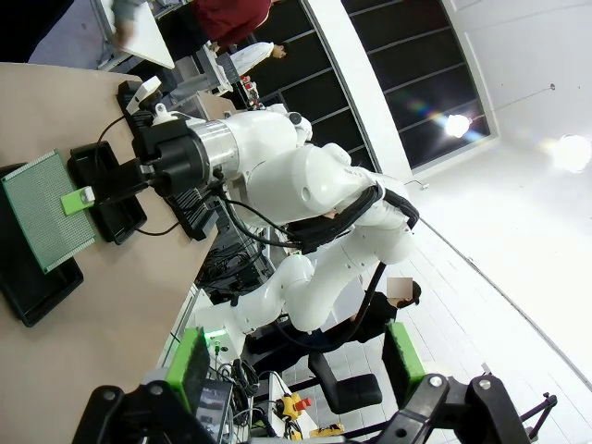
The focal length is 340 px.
For this photo, is point x=543, y=28 or the held BCB at x=42, y=208 closer to the camera? -> the held BCB at x=42, y=208
Depth estimate for point x=514, y=73, please. No need to be exact. -> 348 centimeters
depth of point x=511, y=348
No need to be exact. -> 202 centimeters
What's the camera's distance to point x=65, y=145? No need to be exact. -> 49 centimeters
